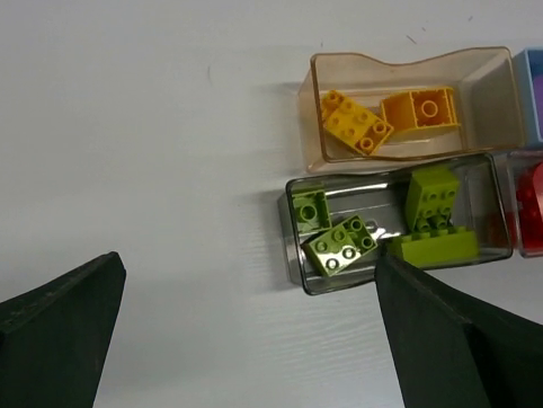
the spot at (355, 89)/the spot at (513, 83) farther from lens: the spot at (355, 89)
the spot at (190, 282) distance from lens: 34.8 cm
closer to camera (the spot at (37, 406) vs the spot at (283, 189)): the spot at (37, 406)
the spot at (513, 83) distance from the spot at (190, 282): 28.8 cm
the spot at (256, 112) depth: 37.3 cm
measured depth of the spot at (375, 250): 37.1 cm
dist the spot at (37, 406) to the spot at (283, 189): 28.6 cm
